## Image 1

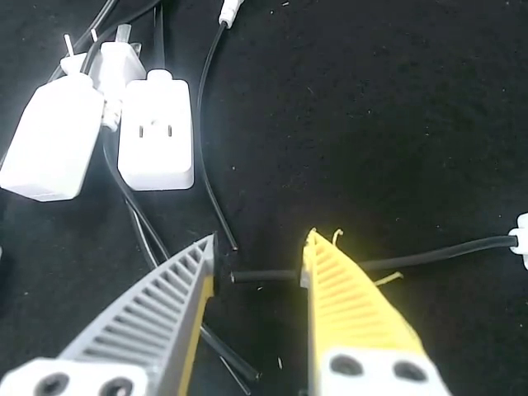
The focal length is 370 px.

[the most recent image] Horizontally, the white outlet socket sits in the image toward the left.
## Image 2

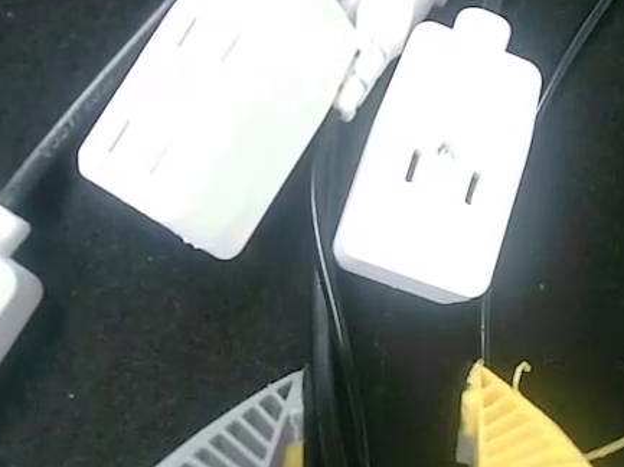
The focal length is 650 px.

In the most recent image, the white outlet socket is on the right.
